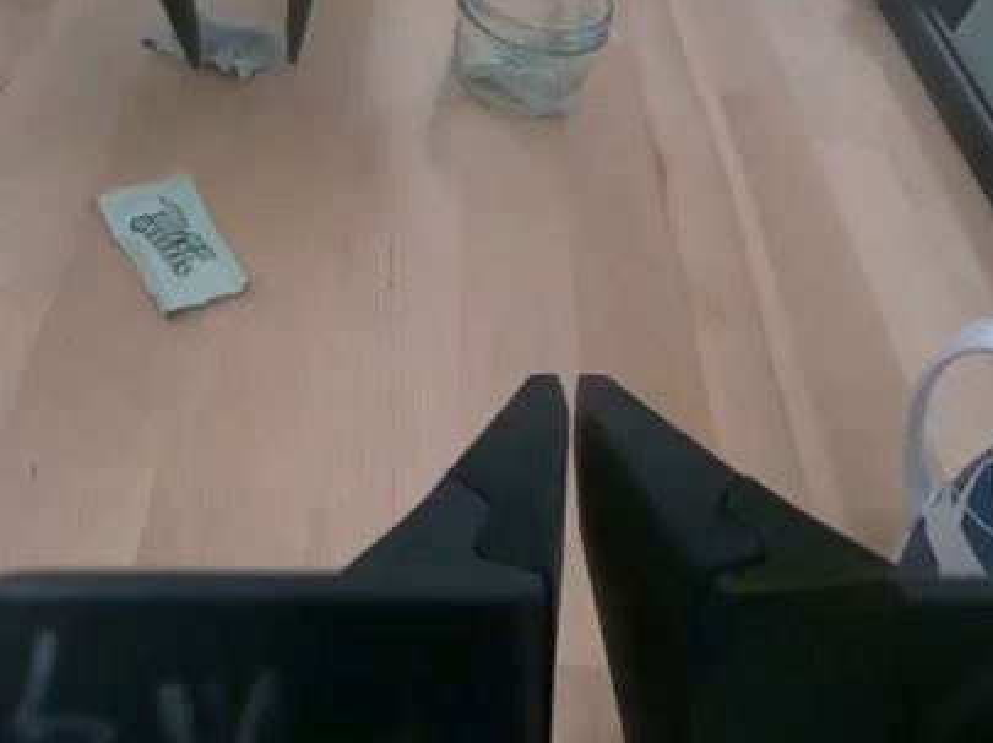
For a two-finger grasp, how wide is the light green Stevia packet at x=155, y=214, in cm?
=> 3.1
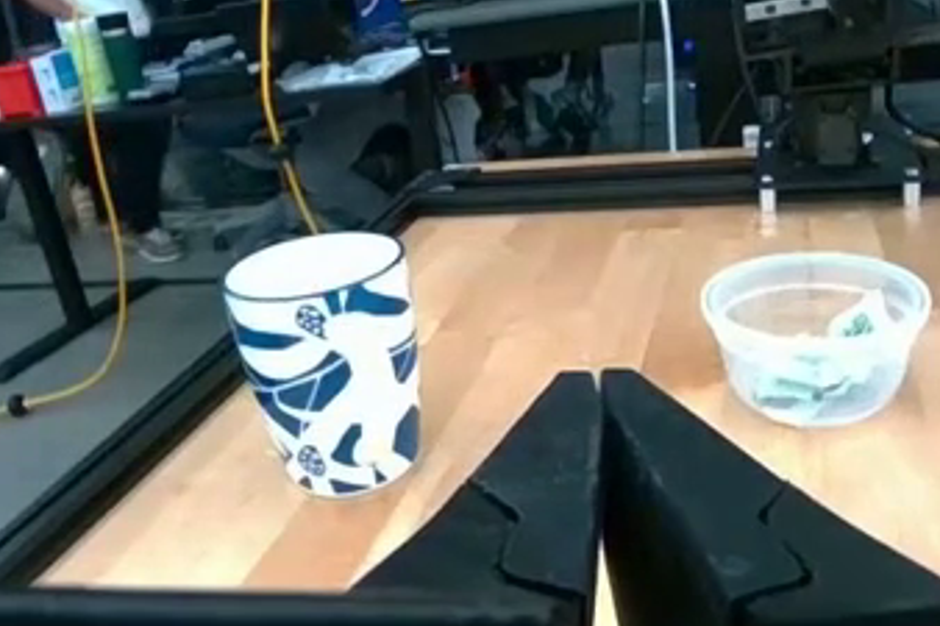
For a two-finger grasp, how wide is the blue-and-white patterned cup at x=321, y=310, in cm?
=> 7.7
